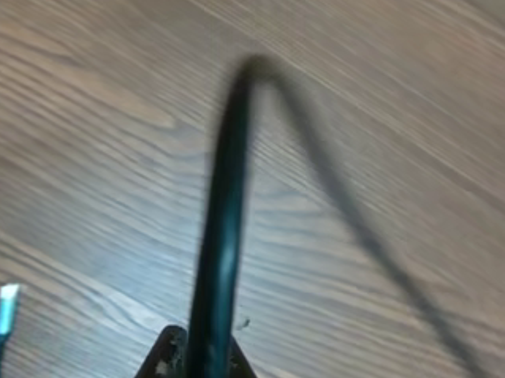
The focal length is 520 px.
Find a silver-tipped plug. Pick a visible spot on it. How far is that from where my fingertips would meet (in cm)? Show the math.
Where the fingertips would meet: at (200, 355), depth ≈ 9.5 cm
Silver-tipped plug: at (8, 293), depth ≈ 31.1 cm
Ahead = object depth - fingertip depth = 31.1 - 9.5 = 21.6 cm
Right of the fingertips ≈ -11.8 cm
Down from the fingertips ≈ 3.9 cm
Total distance = √(ahead² + right² + down²) = √(21.6² + (-11.8)² + 3.9²) = 24.9 cm
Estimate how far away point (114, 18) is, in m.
0.366
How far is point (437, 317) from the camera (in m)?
0.404
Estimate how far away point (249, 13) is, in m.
0.402
